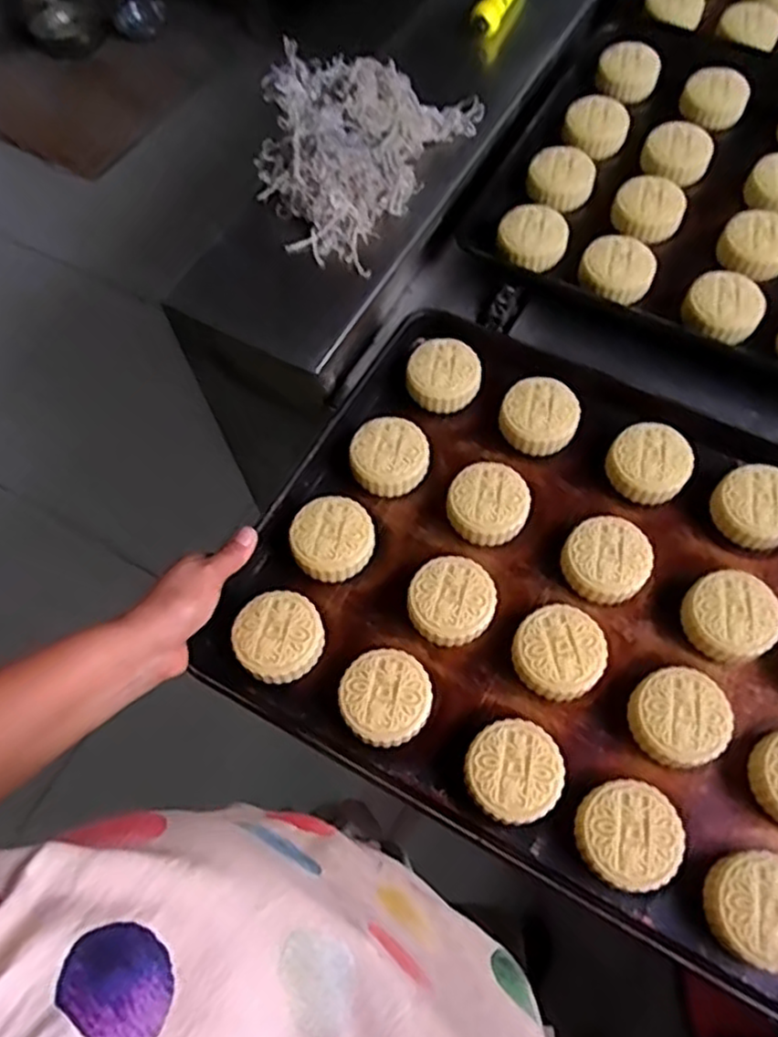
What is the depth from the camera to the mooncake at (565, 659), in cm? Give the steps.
Edges: (559, 603), (559, 702)
Physical size parallel to the image plane ~ 7.4 cm
Size in pixels = 702 - 603 = 99 px
Focal length ~ 710 px
Depth = focal length * physical size / size in pixels = 710 * 7.4 / 99 = 53.1 cm
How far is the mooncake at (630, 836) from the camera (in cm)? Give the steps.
Edges: (630, 779), (630, 893)
Physical size parallel to the image plane ~ 7.6 cm
Size in pixels = 893 - 779 = 114 px
Depth = focal length * physical size / size in pixels = 710 * 7.6 / 114 = 47.3 cm
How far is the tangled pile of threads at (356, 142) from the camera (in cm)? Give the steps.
Edges: (389, 58), (304, 253)
Physical size parallel to the image plane ~ 21.1 cm
Size in pixels = sqrt((389 - 304)**2 + (253 - 58)**2) = 213 px
Depth = focal length * physical size / size in pixels = 710 * 21.1 / 213 = 70.3 cm
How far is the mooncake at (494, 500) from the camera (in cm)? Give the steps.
Edges: (488, 461), (488, 547)
Physical size parallel to the image plane ~ 7.1 cm
Size in pixels = 547 - 461 = 86 px
Depth = focal length * physical size / size in pixels = 710 * 7.1 / 86 = 58.6 cm
